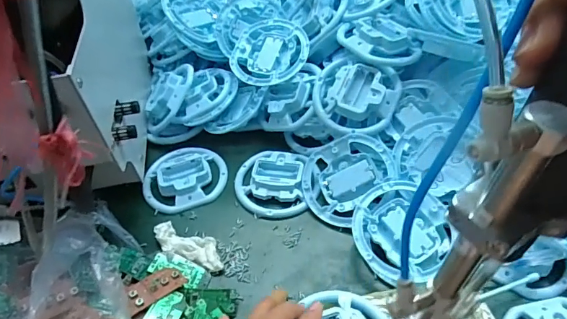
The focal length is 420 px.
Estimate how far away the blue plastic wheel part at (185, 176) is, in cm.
52.6
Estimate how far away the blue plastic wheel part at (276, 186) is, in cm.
50.5
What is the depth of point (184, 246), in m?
0.452
